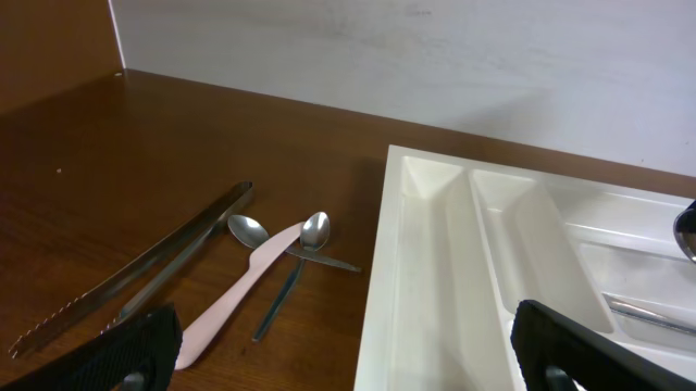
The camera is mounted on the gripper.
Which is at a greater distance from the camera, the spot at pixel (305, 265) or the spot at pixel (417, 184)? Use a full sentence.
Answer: Comparing how far the spot at pixel (305, 265) and the spot at pixel (417, 184) are from the camera, the farther is the spot at pixel (417, 184).
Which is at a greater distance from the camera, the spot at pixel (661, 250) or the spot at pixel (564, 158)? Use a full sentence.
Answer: Comparing how far the spot at pixel (661, 250) and the spot at pixel (564, 158) are from the camera, the farther is the spot at pixel (564, 158).
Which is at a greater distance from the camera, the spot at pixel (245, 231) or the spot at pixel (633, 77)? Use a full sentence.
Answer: Comparing how far the spot at pixel (245, 231) and the spot at pixel (633, 77) are from the camera, the farther is the spot at pixel (633, 77).
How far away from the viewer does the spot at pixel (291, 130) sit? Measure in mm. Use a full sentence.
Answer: The camera sees the spot at pixel (291, 130) at a depth of 529 millimetres.
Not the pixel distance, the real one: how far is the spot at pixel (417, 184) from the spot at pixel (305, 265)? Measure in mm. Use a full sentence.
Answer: The spot at pixel (305, 265) lies at a distance from the spot at pixel (417, 184) of about 171 millimetres.
